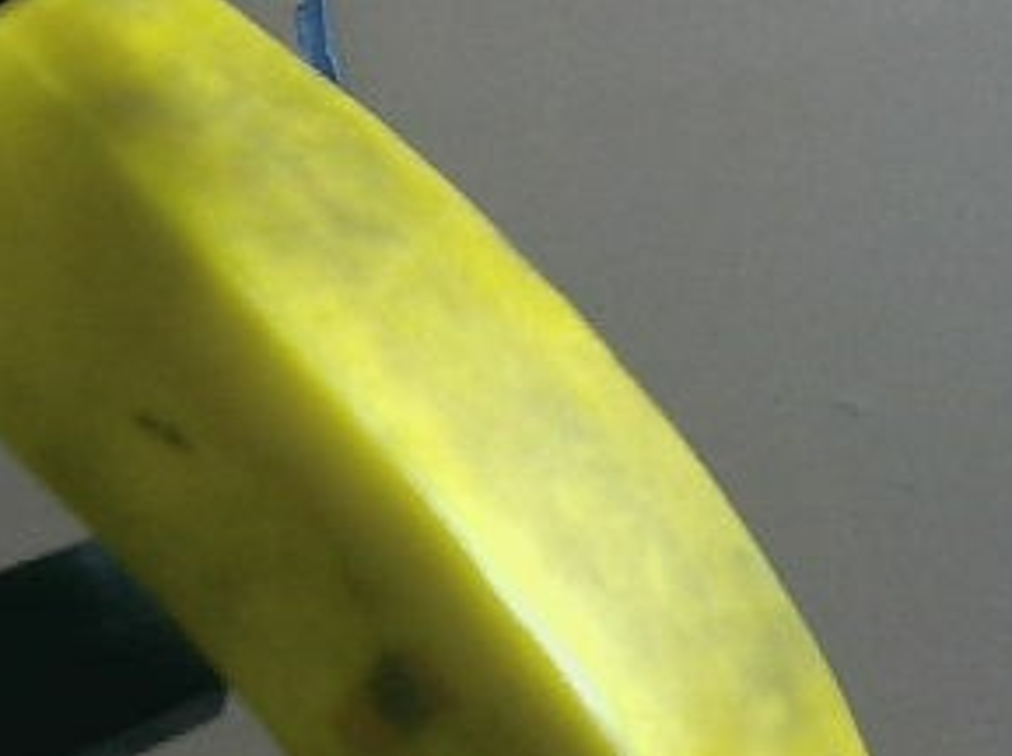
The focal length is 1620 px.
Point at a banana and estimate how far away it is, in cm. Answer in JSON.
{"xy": [257, 344], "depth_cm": 10.4}
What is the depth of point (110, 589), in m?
0.157
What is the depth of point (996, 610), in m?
0.354
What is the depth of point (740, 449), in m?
0.362
